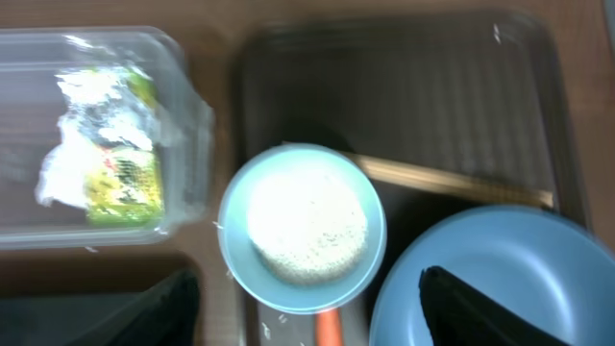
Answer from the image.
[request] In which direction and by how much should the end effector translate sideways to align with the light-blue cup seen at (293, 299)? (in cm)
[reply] Left by 1.2 centimeters.
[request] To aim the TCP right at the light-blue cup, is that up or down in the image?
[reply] Down.
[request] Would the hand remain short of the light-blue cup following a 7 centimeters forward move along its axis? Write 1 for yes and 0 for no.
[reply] 1
